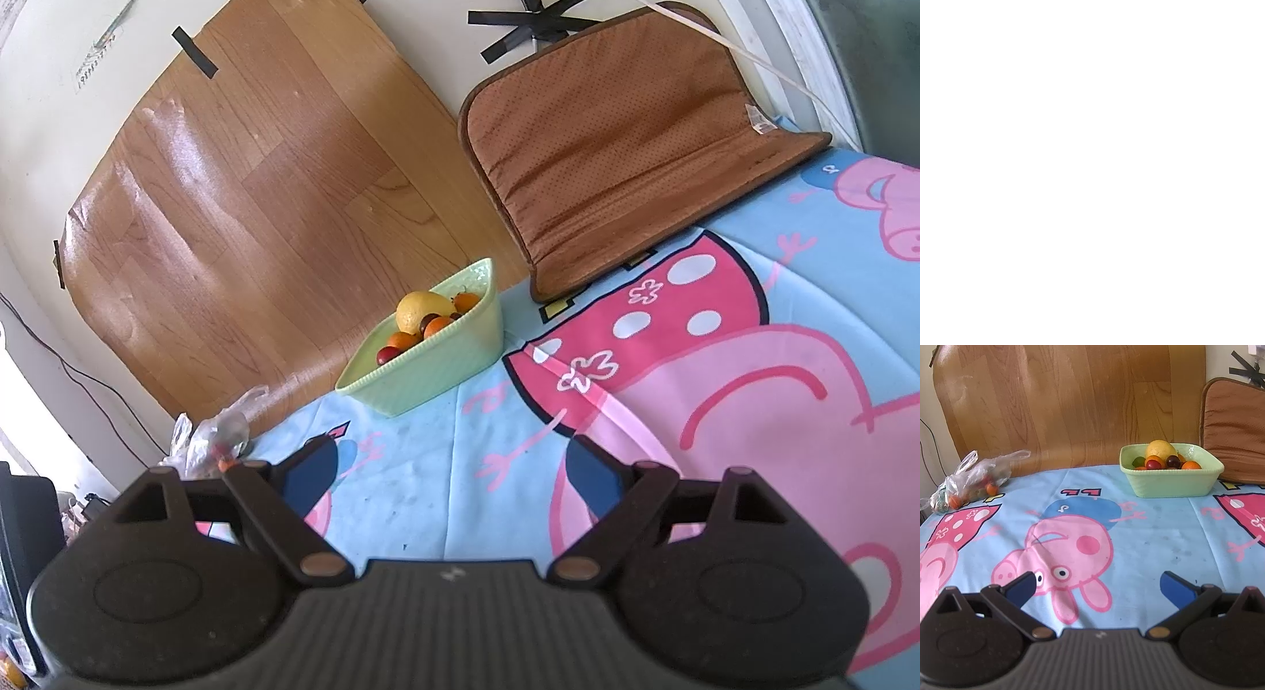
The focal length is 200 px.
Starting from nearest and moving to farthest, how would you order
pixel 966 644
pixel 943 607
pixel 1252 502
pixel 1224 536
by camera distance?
pixel 966 644
pixel 943 607
pixel 1224 536
pixel 1252 502

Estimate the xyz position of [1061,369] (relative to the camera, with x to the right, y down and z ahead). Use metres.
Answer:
(-0.077, -0.352, 0.367)

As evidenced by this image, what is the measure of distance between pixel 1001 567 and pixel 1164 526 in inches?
8.88

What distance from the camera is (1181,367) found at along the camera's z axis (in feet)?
1.03

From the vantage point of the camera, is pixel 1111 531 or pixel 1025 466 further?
pixel 1025 466

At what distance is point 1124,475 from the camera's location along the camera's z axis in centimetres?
39.7

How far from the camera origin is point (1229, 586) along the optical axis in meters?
0.16

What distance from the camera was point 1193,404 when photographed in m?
0.38

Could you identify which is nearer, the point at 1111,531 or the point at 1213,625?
the point at 1213,625

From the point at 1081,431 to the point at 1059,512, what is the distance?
26.7cm

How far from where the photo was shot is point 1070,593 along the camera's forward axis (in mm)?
192

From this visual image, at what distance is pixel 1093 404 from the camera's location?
0.42 meters

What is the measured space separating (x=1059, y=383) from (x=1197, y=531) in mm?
435

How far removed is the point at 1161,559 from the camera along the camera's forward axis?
8.18 inches

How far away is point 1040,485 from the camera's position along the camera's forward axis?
0.43m

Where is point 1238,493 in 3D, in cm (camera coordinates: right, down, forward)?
(26.0, -4.6, 28.1)

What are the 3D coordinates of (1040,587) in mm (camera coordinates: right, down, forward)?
(-58, 76, 202)

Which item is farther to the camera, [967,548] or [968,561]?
[967,548]

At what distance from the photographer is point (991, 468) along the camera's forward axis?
43.1 cm

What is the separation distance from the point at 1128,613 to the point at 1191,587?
0.08 m

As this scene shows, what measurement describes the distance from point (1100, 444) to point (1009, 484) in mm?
258

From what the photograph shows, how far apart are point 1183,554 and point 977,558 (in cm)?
28.4

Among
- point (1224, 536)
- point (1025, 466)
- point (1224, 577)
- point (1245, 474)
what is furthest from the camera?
point (1025, 466)
